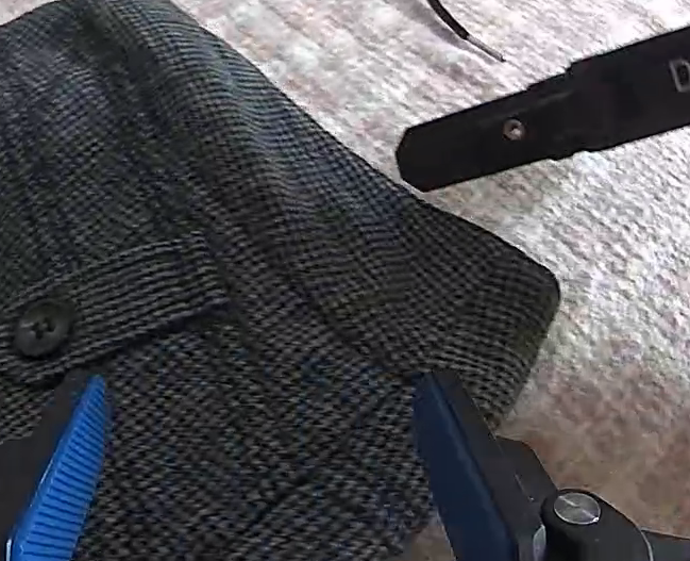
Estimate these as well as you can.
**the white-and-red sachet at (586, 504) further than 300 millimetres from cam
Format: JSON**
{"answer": null}

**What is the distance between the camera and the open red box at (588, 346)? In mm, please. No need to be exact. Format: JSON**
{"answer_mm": null}

**Please estimate how far the spot at pixel (55, 459) lies from the spot at pixel (467, 482). In mm, please. No need to be exact. Format: JSON**
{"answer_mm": 58}

**Find the folded pants and give the pixel. Format: JSON**
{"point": [21, 314]}

